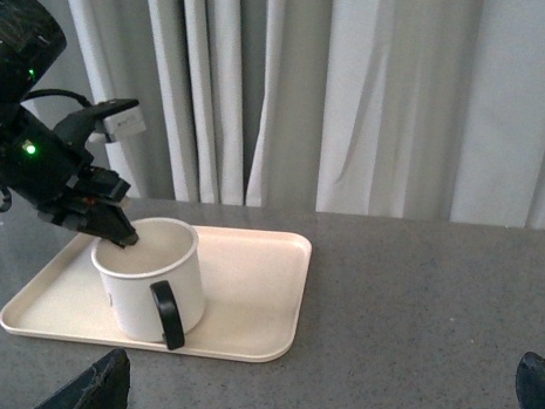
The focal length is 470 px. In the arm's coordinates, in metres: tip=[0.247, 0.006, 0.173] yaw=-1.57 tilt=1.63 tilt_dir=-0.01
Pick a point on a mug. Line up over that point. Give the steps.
Mug: at (150, 277)
Spot straight below the gripper: below the image
Offset right in the image ≈ -0.125 m
Offset up in the image ≈ 0.272 m
Image right, in the arm's axes = (cos(yaw), sin(yaw)) = (cos(-1.57), sin(-1.57)) = (0.001, -1.000)
Image up, in the arm's axes = (-sin(yaw), cos(yaw)) = (1.000, 0.001)
Move = offset right × image right + offset up × image up = -0.125 × (0.001, -1.000) + 0.272 × (1.000, 0.001) = (0.272, 0.125) m
New position = tip + move = (0.247, 0.006) + (0.272, 0.125) = (0.519, 0.131) m
Length of the move = √(0.272² + 0.125²) = 0.299 m
Already lined up (within 0.02 m)? 0.299 ≥ 0.02, so no
